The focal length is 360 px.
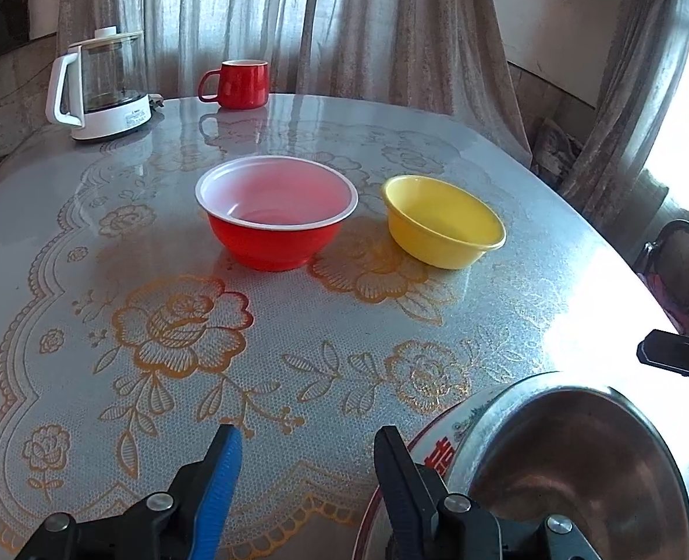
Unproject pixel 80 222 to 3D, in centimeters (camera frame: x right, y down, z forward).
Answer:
(-24.4, -6.6, 26.8)

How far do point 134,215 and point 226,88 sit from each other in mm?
366

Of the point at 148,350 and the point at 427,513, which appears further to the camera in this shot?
the point at 148,350

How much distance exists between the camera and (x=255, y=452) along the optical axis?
15.6 cm

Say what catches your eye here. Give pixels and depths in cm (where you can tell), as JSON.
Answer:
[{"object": "red bowl", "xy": [277, 221]}, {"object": "glass kettle", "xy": [100, 87]}, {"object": "red mug", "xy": [240, 84], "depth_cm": 52.7}, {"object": "steel bowl", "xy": [583, 492], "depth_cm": 14.2}, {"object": "yellow bowl", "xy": [443, 230]}]

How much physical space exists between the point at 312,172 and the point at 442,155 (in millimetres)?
334

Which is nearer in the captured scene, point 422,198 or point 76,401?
point 76,401

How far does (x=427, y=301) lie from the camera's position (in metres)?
0.27

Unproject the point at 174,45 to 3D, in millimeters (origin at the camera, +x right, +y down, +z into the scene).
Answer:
(-714, -1122, 1246)

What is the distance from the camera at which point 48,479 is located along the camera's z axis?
112mm

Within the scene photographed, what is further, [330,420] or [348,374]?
[348,374]

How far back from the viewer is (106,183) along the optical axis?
32.5 cm

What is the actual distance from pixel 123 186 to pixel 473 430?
1.257 ft

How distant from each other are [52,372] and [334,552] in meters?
0.19

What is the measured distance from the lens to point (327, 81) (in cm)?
161.4

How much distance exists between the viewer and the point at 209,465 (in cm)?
8.2

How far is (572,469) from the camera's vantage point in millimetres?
145

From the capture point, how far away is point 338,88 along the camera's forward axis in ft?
5.32
